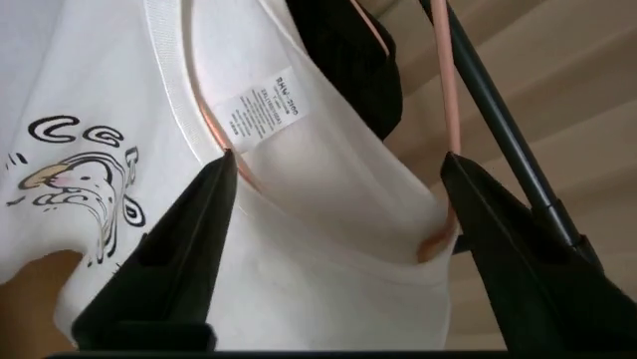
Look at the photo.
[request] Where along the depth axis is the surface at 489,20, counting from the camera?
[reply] roughly 54.5 cm
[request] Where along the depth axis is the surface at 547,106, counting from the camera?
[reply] roughly 54.0 cm
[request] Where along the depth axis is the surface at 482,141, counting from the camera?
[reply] roughly 63.2 cm
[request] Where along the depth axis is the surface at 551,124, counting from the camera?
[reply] roughly 54.8 cm
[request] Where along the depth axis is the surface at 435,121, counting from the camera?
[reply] roughly 68.5 cm
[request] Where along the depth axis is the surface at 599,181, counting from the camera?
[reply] roughly 54.1 cm
